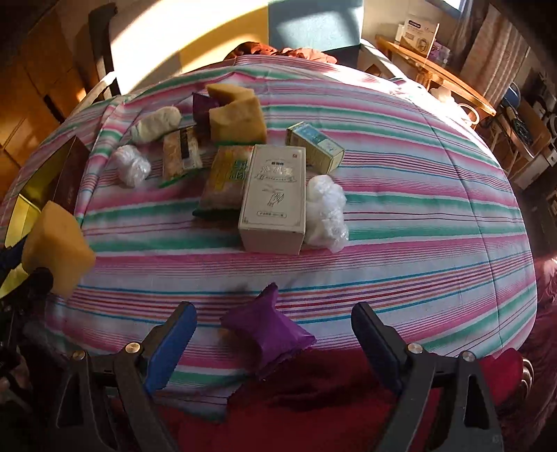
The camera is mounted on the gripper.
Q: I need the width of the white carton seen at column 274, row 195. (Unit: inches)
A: about 2.0 in
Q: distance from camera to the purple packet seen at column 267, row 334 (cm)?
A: about 14.8 cm
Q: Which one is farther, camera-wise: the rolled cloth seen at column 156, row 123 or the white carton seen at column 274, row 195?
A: the rolled cloth
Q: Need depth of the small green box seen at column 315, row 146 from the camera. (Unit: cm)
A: about 22.3 cm
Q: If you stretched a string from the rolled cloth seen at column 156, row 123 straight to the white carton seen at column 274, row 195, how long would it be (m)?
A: about 0.213 m
